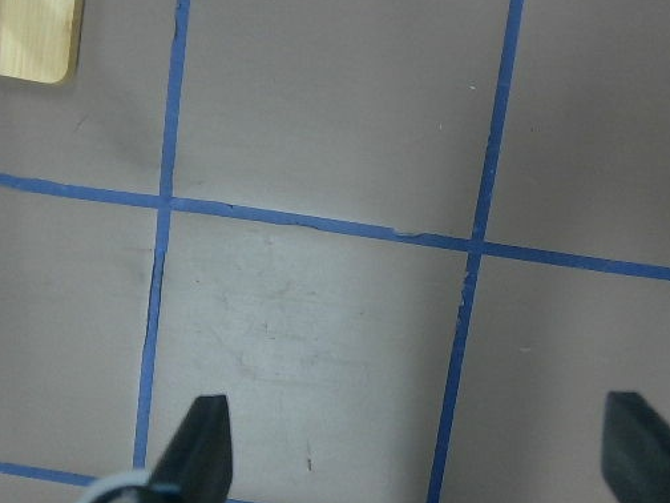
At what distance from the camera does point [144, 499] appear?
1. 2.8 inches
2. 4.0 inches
2. 4.0 inches

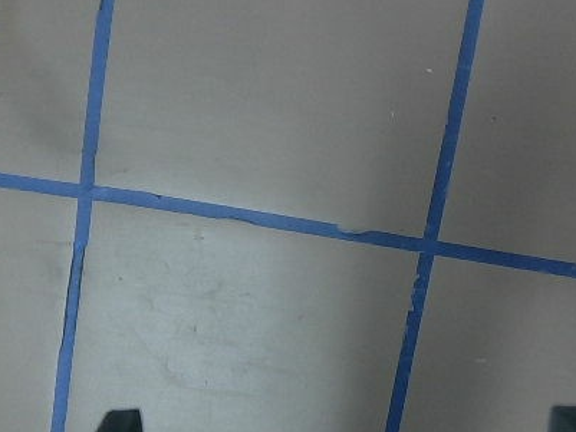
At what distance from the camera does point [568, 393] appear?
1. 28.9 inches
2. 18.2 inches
2. 18.2 inches

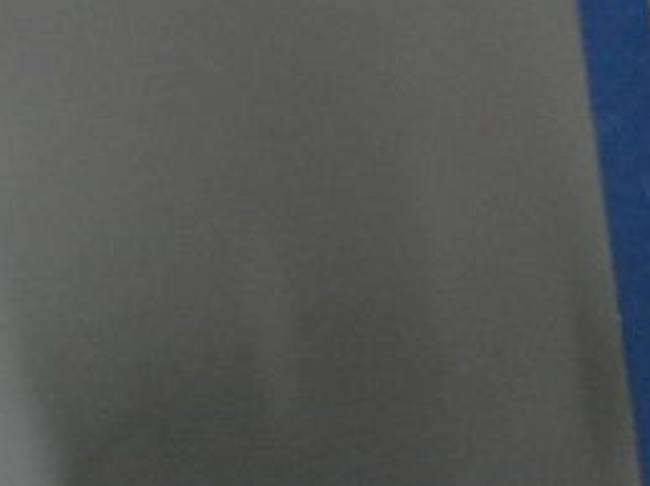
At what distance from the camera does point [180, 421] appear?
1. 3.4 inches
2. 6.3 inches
2. 6.3 inches

